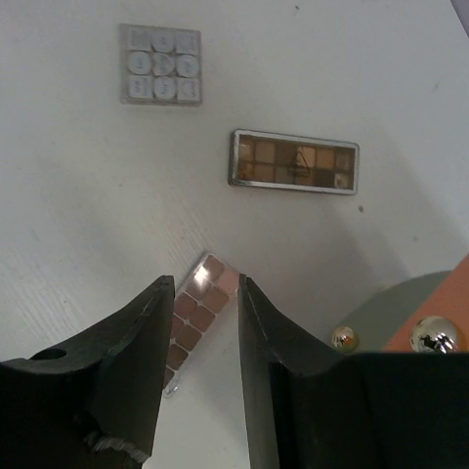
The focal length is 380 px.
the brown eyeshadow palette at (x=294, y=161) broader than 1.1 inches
Yes
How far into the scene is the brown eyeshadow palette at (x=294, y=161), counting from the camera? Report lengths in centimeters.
~36.6 centimeters
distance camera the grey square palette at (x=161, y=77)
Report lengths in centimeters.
~33.0 centimeters
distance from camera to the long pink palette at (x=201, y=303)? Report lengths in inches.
~13.8 inches
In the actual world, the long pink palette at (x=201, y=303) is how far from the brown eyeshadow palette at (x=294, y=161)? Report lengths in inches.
~6.3 inches
